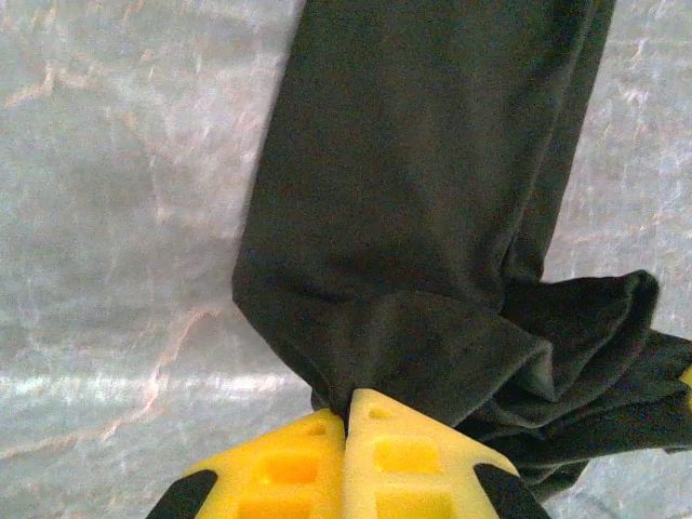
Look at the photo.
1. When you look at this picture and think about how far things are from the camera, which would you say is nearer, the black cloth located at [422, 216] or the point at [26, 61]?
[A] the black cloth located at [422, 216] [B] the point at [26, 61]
B
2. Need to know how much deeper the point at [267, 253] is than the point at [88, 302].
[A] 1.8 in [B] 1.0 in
B
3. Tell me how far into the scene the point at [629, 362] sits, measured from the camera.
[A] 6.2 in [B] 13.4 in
A
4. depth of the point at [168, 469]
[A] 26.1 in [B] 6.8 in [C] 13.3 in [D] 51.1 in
B
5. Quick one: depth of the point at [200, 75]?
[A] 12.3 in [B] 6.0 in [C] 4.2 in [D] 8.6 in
B
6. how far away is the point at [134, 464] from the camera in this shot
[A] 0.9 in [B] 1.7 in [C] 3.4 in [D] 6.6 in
D
